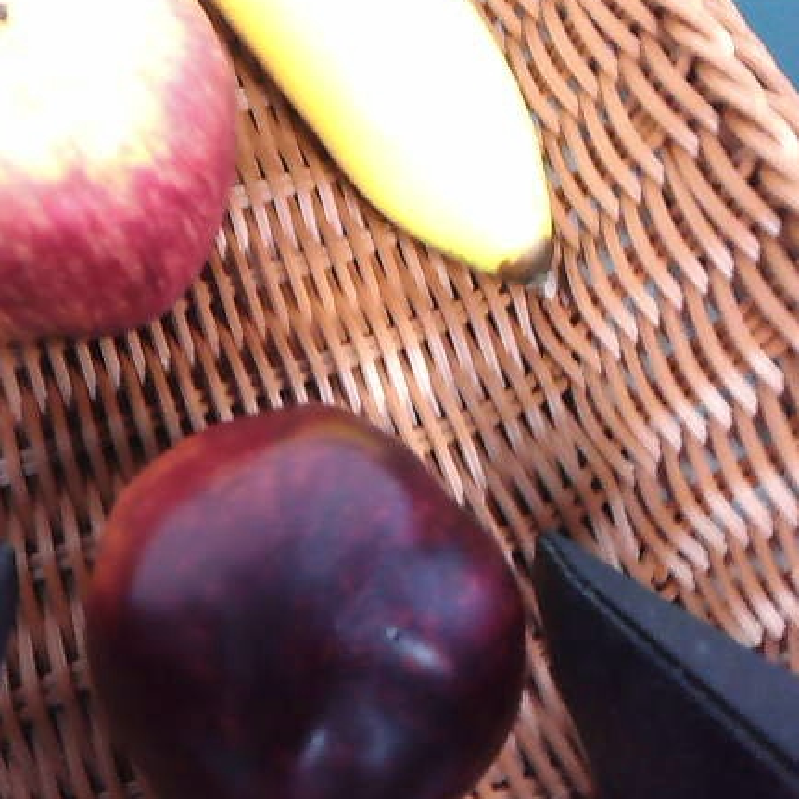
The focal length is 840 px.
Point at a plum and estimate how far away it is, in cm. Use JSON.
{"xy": [303, 610], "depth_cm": 10.2}
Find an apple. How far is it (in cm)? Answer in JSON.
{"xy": [15, 117], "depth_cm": 12.1}
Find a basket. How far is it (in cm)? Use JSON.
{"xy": [712, 284], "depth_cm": 14.6}
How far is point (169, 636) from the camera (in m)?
0.10
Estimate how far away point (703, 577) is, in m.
0.16
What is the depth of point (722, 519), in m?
0.15
